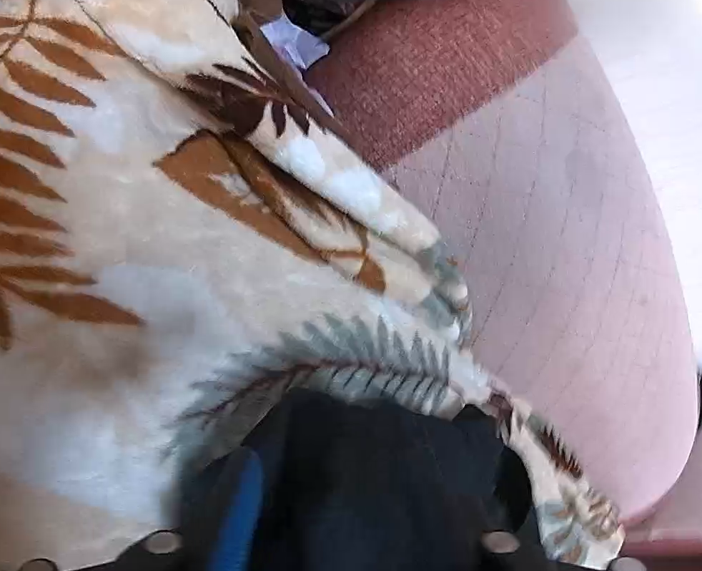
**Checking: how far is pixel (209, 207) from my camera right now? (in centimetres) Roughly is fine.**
19cm

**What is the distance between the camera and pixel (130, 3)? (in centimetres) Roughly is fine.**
15cm

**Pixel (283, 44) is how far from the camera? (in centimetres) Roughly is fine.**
27cm

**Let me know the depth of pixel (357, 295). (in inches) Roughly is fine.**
10in

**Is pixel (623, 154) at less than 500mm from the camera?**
Yep

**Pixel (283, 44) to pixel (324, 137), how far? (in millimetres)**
119mm

